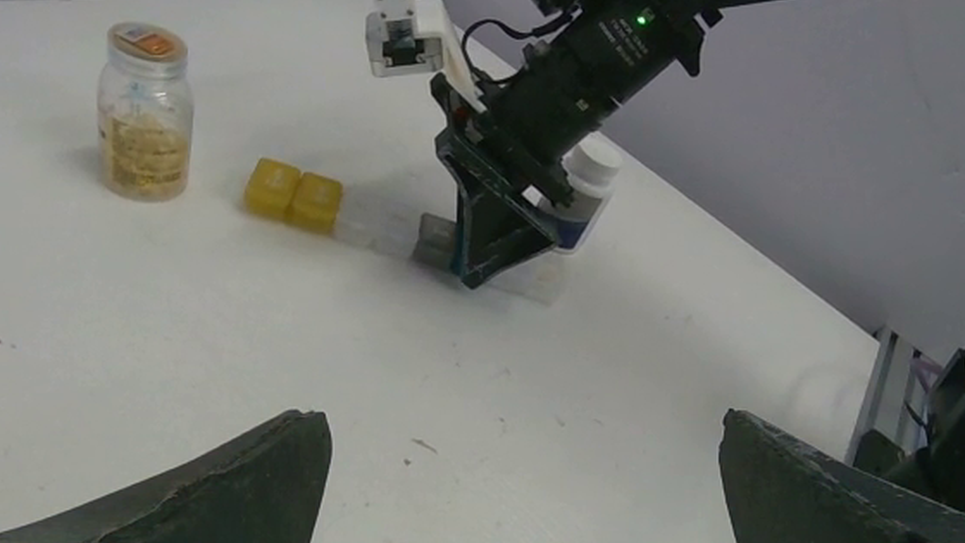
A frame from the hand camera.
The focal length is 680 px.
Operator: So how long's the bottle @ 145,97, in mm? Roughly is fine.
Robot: about 100 millimetres
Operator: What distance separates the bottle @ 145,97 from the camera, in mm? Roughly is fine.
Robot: about 378 millimetres
